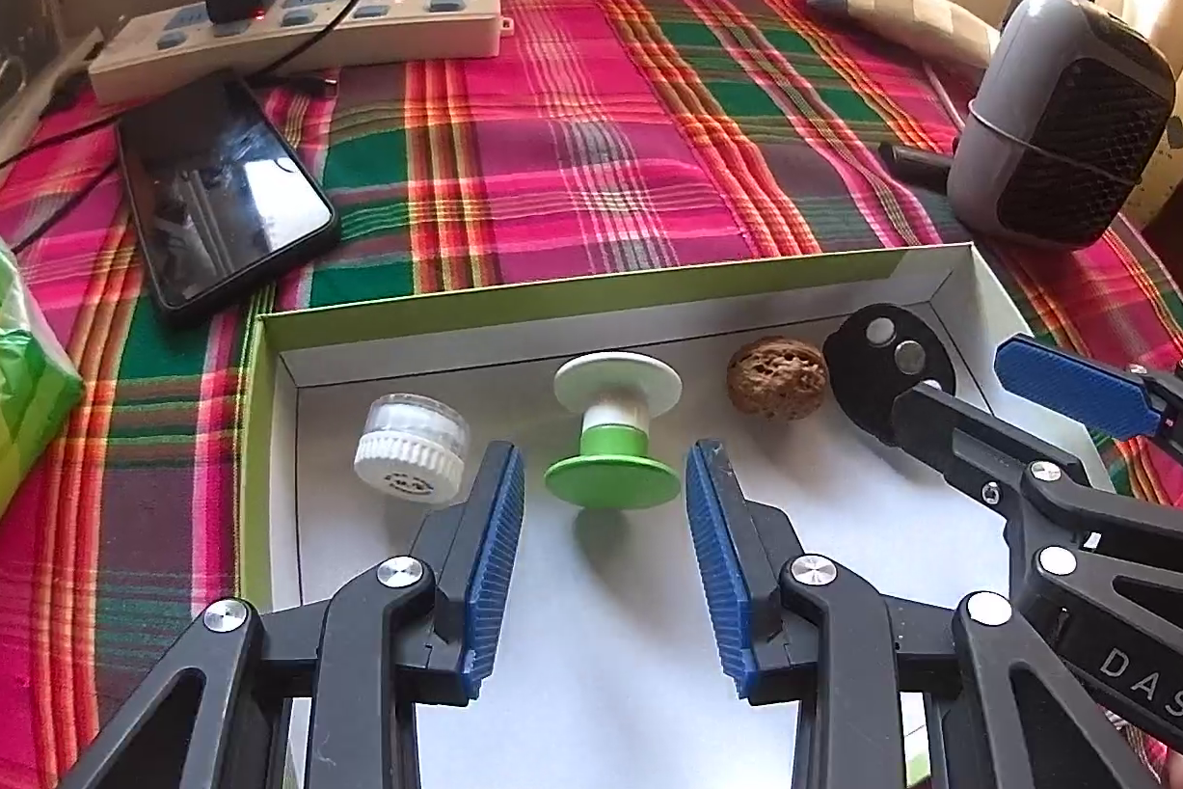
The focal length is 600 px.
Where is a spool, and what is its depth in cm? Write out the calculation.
Position in the image: (616, 393)
Edge pixels: (611, 507), (616, 352)
Span in the image = √((616 - 611)² + (507 - 352)²) = 155 px
Real span ≈ 3.8 cm
Distance from the camera = focal length × real span / span in the image = 600 × 3.8 / 155 = 14.7 cm
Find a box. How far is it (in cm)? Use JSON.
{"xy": [643, 784], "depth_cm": 10.8}
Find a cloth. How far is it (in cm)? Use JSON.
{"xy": [649, 122], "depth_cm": 27.1}
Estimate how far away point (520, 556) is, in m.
0.142
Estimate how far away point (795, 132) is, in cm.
28.8
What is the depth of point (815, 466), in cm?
16.8
